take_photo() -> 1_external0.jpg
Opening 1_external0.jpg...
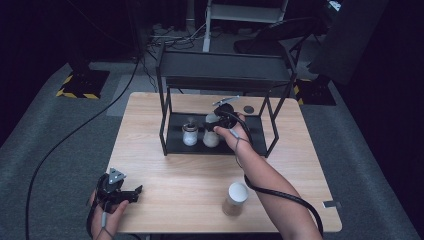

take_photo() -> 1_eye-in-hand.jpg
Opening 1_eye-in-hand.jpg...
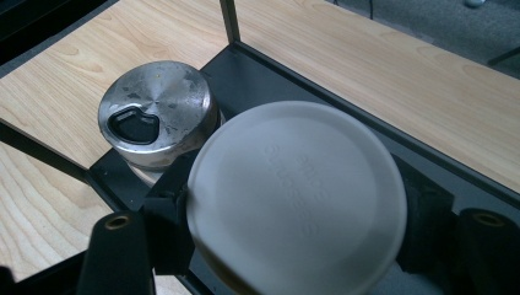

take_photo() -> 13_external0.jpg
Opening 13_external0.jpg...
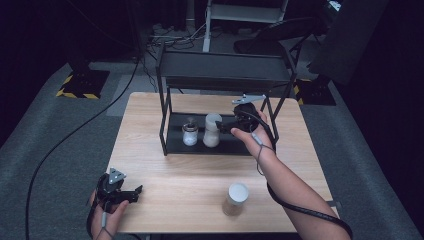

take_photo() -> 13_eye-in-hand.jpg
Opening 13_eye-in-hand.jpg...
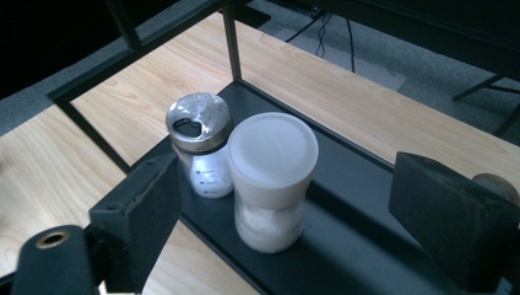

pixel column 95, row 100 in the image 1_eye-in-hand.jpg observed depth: 0.278m
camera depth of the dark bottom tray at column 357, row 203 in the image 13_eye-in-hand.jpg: 0.280m
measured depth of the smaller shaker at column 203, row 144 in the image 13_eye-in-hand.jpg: 0.208m
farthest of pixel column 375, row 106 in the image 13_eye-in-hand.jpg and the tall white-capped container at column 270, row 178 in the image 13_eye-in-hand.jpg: pixel column 375, row 106 in the image 13_eye-in-hand.jpg
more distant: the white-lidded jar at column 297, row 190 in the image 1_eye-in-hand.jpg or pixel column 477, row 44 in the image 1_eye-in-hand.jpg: pixel column 477, row 44 in the image 1_eye-in-hand.jpg
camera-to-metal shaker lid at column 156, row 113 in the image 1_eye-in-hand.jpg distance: 0.118m
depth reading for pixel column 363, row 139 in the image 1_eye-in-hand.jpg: 0.081m
